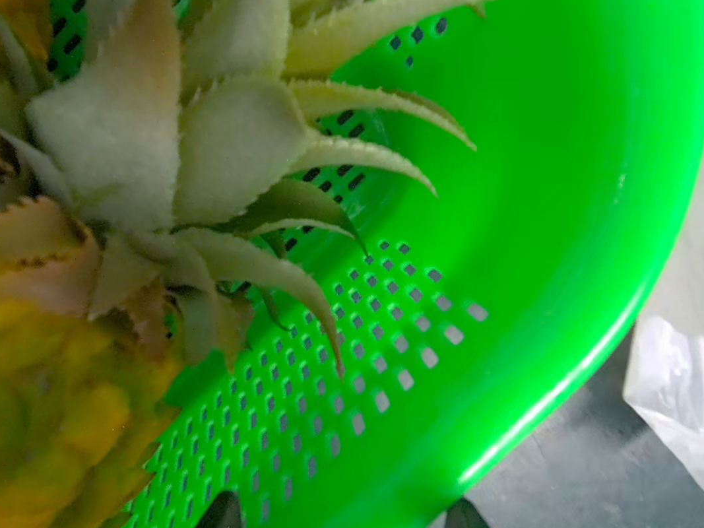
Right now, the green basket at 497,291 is 2.4 in from the gripper tips.
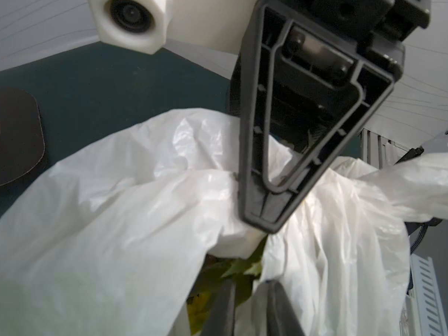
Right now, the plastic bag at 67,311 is 2.3 in from the gripper tips.
